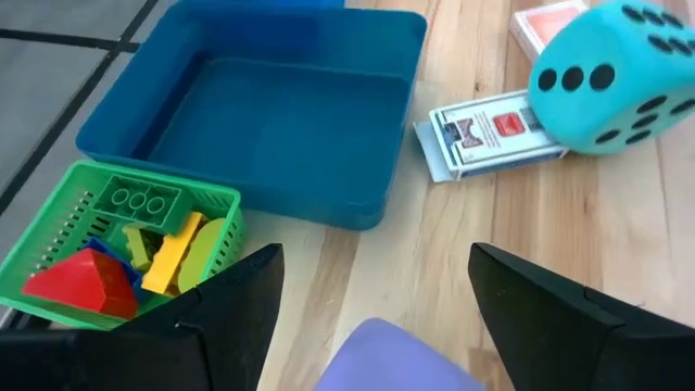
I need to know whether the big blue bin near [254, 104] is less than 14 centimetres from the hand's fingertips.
nope
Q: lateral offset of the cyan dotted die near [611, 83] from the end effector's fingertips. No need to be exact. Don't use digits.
right: sixteen centimetres
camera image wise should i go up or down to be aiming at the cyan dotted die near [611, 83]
up
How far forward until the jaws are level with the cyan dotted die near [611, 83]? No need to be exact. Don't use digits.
fourteen centimetres
